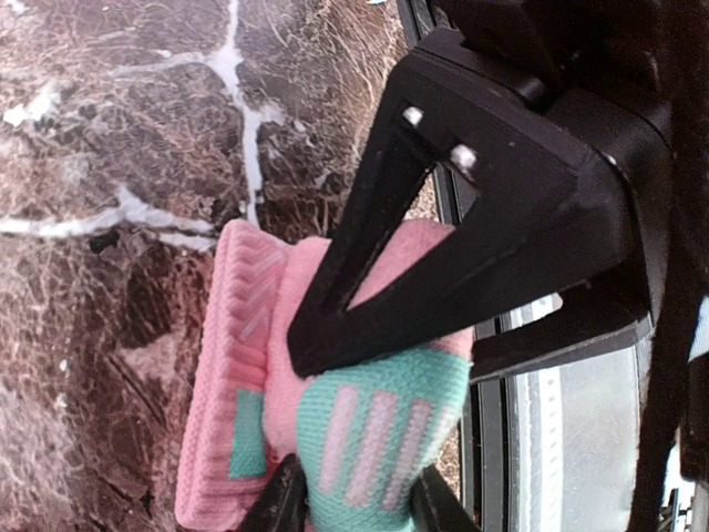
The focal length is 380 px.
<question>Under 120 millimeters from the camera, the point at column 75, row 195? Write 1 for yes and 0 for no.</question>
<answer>1</answer>
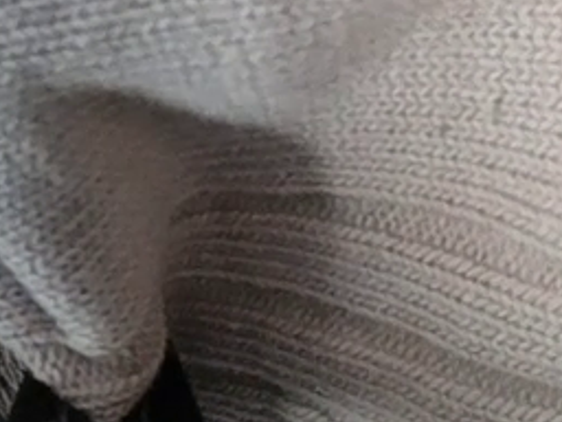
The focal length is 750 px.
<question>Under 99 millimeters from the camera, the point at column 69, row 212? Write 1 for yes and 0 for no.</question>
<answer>1</answer>
